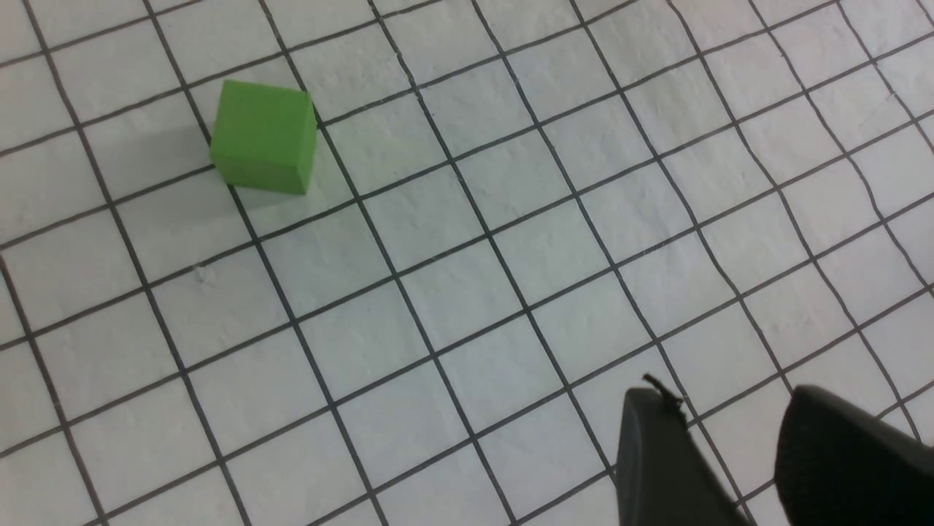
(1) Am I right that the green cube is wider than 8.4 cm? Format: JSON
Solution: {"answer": false}
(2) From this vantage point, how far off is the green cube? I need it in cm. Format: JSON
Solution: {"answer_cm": 26.7}
